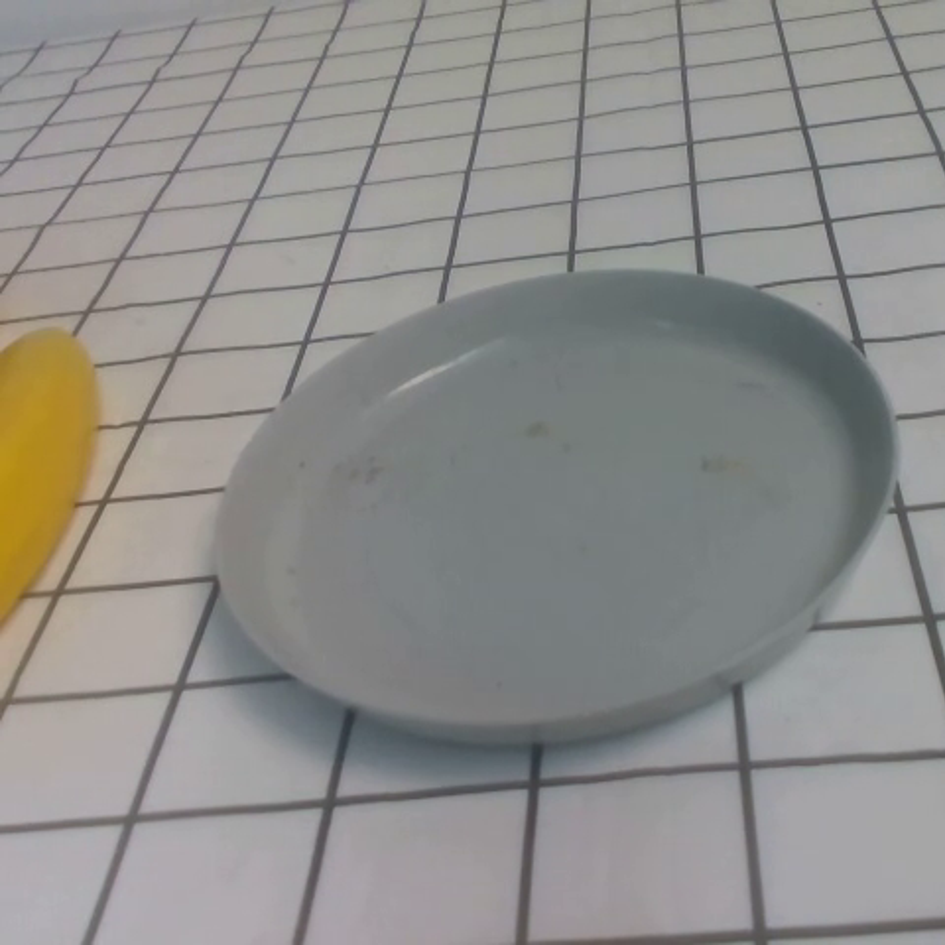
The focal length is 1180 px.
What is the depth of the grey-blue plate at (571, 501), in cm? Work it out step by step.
Real size ≈ 18.3 cm
Opposite edges: (218, 548), (895, 468)
Apparent size = √((895 − 218)² + (548 − 468)²) = 682 px
Depth = focal length × real size ÷ apparent size = 1180 × 18.3 ÷ 682 = 31.7 cm
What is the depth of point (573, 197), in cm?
47.4
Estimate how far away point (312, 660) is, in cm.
30.3
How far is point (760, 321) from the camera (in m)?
0.375
